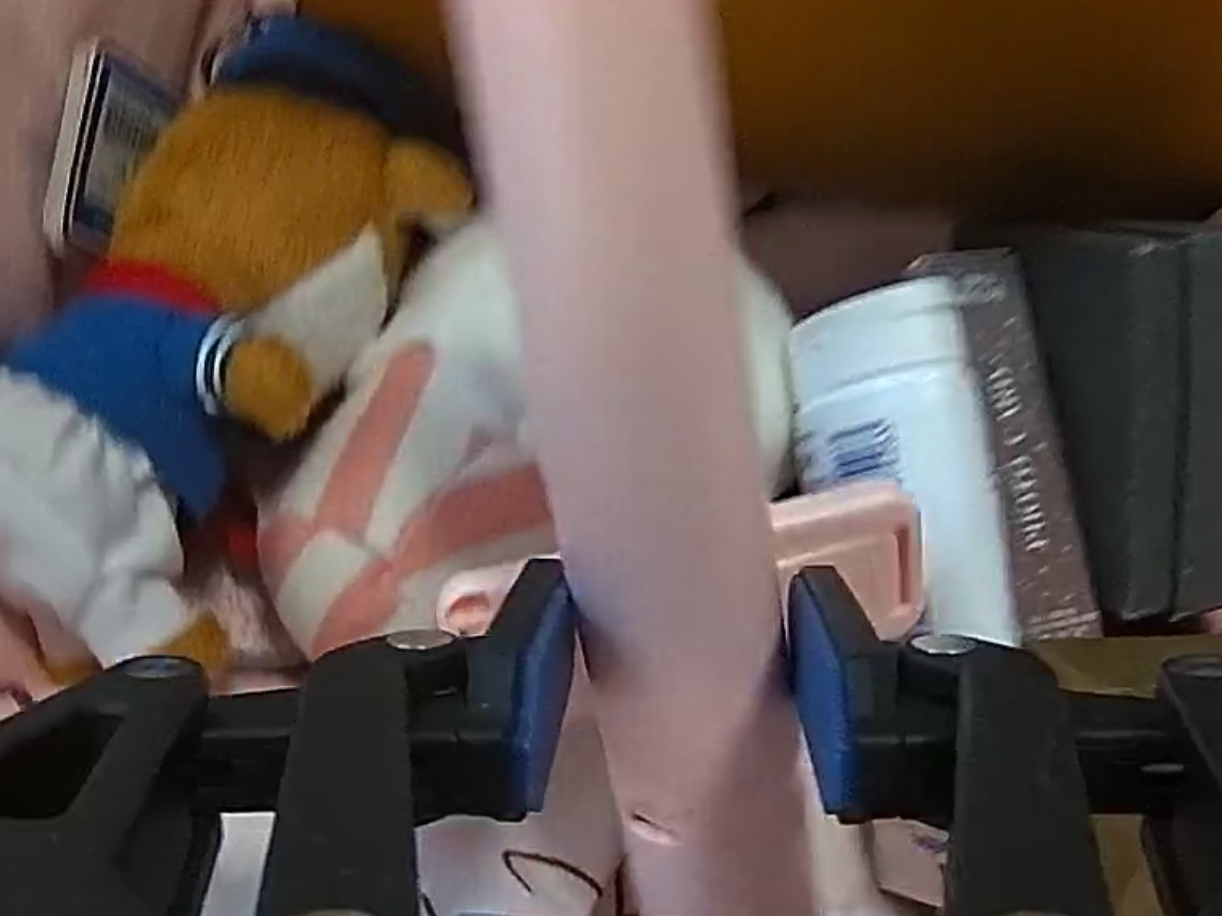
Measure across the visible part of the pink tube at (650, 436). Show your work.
Physical size ≈ 2.3 cm
Edge pixels: (537, 457), (755, 417)
Size in the image = sqrt((755 - 537)^2 + (457 - 417)^2) = 222 px
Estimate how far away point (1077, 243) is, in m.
0.233
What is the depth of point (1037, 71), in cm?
24.1
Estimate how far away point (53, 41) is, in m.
0.195
